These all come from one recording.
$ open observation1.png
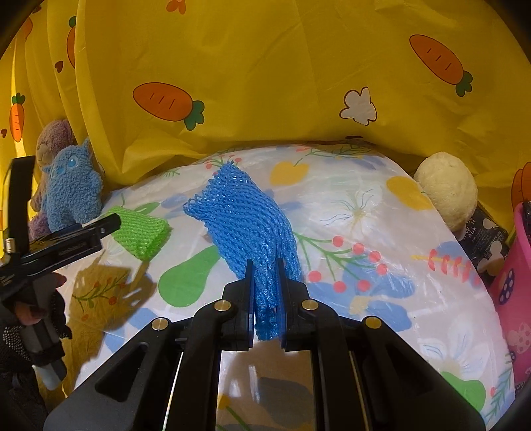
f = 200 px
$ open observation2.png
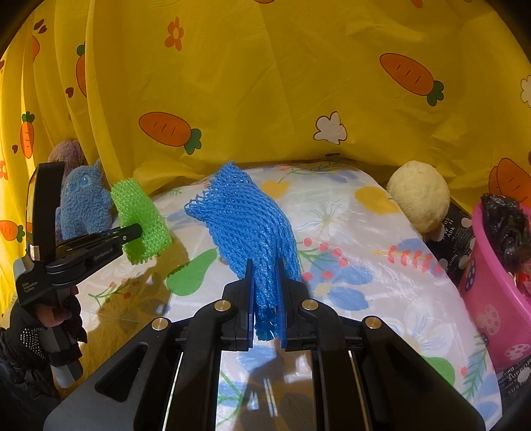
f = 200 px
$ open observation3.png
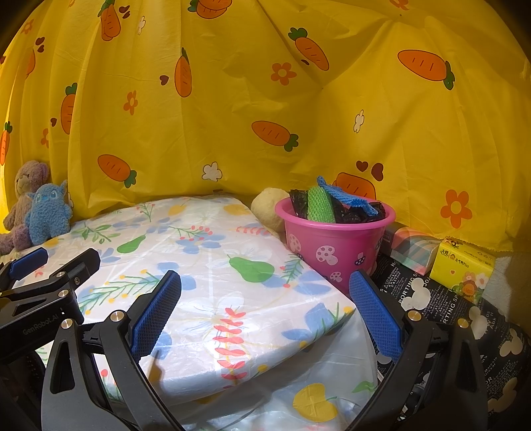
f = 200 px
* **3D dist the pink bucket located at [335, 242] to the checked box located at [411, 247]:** 8.8 inches
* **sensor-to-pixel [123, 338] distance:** 2.1 inches
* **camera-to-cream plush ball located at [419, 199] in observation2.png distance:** 11.0 inches
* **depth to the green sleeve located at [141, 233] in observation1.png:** 9.0 inches
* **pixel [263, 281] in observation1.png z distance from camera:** 4.7 inches
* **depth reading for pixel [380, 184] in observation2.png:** 15.6 inches
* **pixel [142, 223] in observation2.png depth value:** 9.0 inches
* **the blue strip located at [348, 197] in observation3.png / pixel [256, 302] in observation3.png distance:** 8.7 inches
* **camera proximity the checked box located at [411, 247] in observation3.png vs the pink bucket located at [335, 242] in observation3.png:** The pink bucket
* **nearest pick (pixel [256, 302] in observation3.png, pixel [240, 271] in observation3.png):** Pixel [256, 302] in observation3.png
